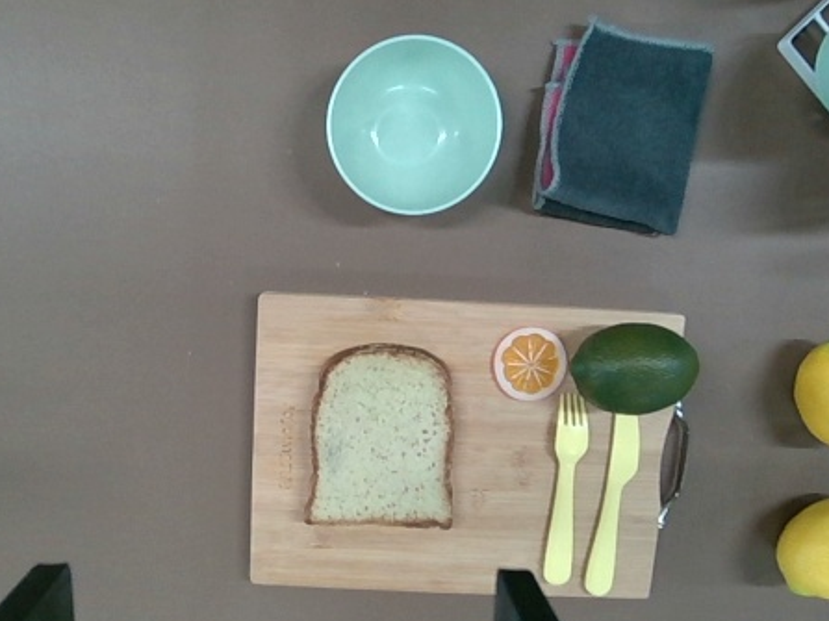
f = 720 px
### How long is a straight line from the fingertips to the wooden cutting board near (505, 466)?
42.9 cm

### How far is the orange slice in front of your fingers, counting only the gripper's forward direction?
38.4 cm

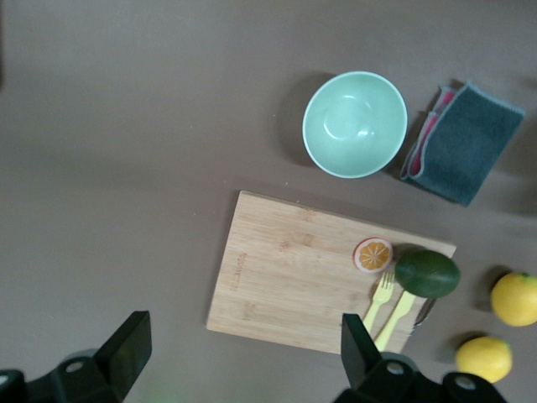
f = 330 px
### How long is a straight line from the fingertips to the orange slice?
34.3 cm

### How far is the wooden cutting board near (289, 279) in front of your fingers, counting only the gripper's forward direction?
31.2 cm

